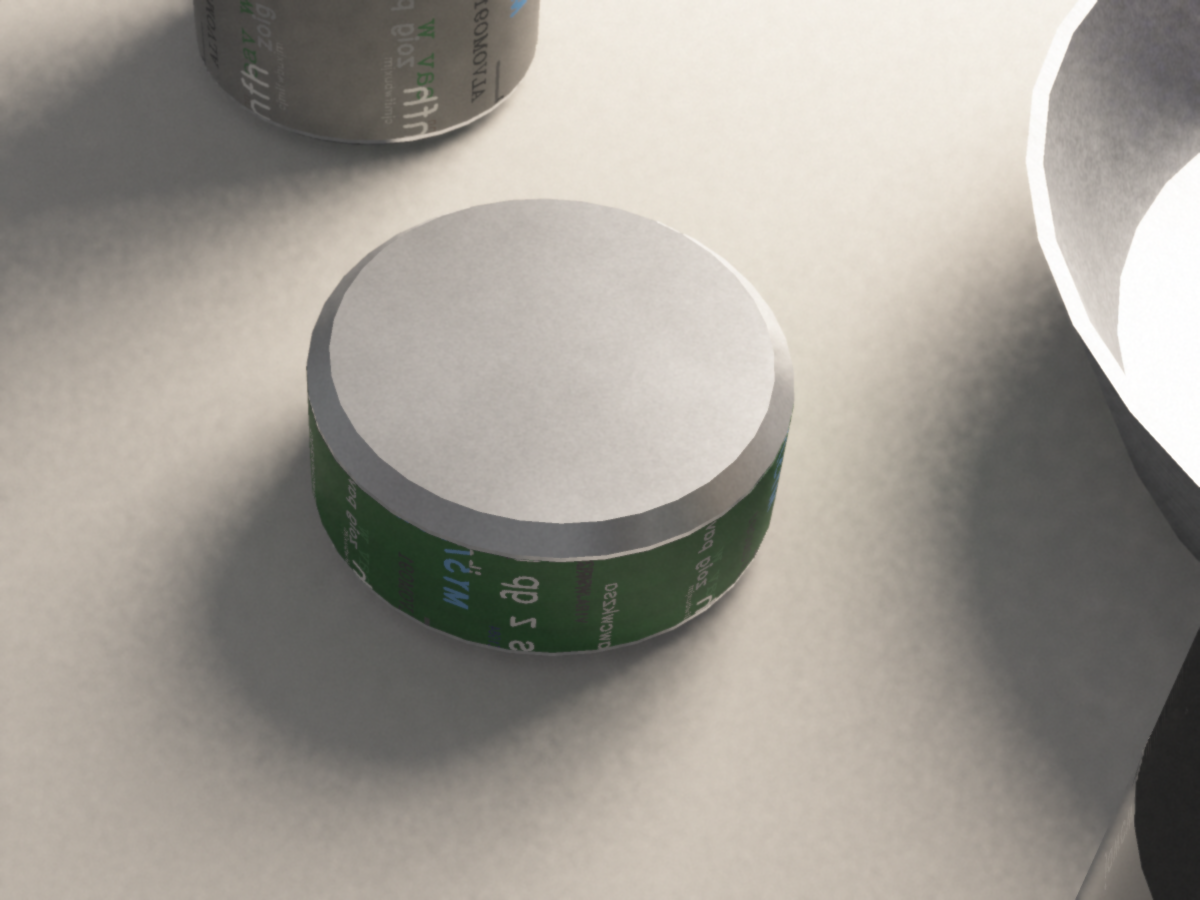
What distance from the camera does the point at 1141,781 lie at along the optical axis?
23.8cm

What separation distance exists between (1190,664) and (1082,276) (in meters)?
0.204

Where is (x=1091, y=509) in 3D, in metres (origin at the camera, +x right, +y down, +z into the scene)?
(0.092, 0.011, 0.418)

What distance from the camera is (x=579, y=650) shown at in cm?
38.2

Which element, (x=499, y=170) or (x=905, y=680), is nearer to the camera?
(x=905, y=680)

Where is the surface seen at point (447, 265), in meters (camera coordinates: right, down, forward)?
(-0.027, -0.033, 0.399)

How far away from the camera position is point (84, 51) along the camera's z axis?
0.484m

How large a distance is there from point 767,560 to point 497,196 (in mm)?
106

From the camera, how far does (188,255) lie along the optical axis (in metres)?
0.446

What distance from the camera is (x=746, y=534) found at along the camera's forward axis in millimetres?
386

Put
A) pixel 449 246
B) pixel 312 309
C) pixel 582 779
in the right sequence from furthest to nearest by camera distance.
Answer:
pixel 312 309 > pixel 449 246 > pixel 582 779

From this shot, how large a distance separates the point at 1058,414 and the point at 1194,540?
0.144 feet

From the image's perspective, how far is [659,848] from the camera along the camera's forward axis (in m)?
0.364

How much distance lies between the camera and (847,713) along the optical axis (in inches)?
15.12

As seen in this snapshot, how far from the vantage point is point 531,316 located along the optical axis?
1.286ft

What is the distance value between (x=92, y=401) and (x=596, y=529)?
0.367 feet

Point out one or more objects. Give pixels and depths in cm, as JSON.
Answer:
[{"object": "can", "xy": [547, 425], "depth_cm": 37.6}]

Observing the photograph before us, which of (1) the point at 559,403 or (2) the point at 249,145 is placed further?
(2) the point at 249,145
